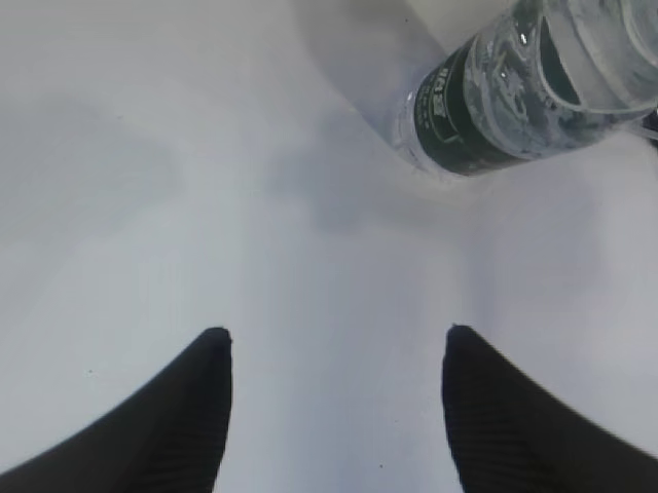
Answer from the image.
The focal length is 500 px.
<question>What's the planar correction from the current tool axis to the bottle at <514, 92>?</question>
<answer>Move the gripper 0.061 metres to the right and 0.054 metres up.</answer>
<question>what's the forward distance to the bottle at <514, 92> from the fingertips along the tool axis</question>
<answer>Roughly 0.081 metres ahead of the tips.</answer>
